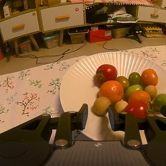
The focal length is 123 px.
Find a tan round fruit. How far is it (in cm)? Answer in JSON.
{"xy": [101, 105], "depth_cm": 17.3}
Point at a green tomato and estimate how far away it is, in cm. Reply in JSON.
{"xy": [163, 100], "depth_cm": 16.1}
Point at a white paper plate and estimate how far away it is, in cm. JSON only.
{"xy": [81, 81], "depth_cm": 22.3}
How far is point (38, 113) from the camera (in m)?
0.198
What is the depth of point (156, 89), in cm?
21.7
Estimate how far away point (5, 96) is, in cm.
22.1
